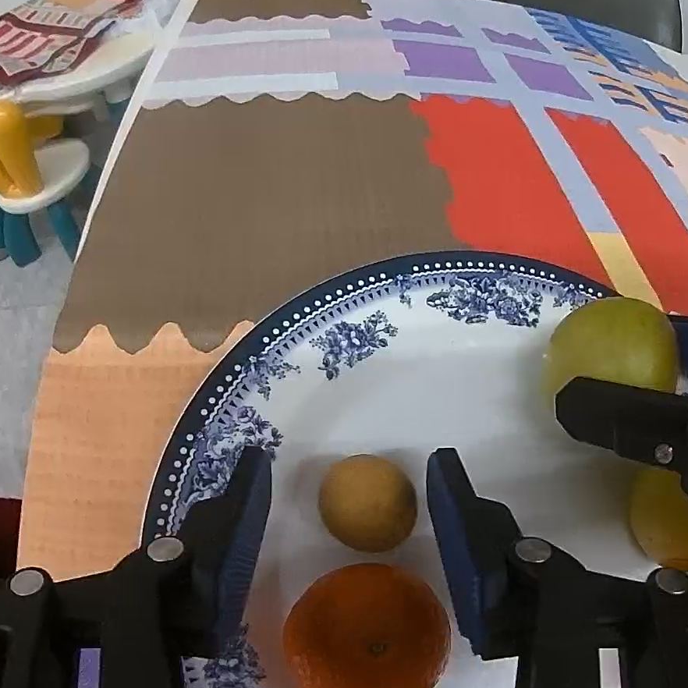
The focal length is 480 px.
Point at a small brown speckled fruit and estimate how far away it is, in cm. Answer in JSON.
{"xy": [369, 508], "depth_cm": 11.5}
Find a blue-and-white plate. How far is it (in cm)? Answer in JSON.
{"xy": [408, 356], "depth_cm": 16.0}
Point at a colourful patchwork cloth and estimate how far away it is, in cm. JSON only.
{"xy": [48, 32], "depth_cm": 81.2}
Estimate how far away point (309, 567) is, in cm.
12.3
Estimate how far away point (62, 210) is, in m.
0.969
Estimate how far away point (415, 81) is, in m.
0.281
